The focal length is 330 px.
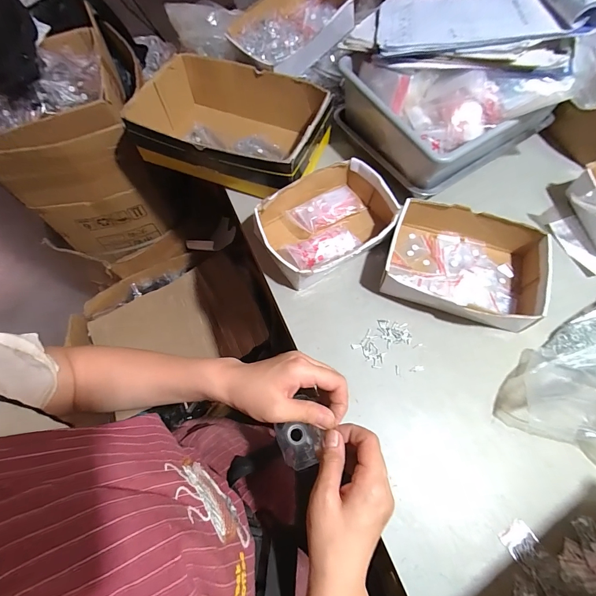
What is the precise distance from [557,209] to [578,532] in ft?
1.789

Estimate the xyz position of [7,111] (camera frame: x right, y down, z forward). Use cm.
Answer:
(-63.0, -40.3, 73.1)

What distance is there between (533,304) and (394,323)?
0.207 meters

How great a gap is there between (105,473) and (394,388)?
0.391 m

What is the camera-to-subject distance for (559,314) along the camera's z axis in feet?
1.760

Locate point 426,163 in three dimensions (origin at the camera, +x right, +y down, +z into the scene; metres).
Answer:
(0.231, -0.242, 0.592)

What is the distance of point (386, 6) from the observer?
2.190ft

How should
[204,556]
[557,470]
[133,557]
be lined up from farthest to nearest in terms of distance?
[557,470] → [204,556] → [133,557]

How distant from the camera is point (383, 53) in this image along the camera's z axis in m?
0.552

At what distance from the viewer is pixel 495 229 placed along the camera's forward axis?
57.2 cm

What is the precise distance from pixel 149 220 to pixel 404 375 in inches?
31.99

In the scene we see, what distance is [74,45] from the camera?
76.1 cm

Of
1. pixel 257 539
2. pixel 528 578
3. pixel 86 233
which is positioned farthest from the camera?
pixel 86 233

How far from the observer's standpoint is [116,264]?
1004mm

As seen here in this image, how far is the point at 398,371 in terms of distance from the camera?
0.507 metres

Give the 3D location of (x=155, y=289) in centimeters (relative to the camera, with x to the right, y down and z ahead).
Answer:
(-47.8, -2.7, 110.8)

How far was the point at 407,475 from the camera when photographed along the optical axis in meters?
0.445

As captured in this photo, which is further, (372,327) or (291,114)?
(291,114)

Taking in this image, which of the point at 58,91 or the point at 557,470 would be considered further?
the point at 58,91

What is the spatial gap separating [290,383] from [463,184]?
1.824 feet

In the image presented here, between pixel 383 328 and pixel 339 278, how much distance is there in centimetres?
11.5

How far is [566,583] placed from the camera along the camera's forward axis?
0.379 m

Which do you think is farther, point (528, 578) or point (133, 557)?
point (528, 578)
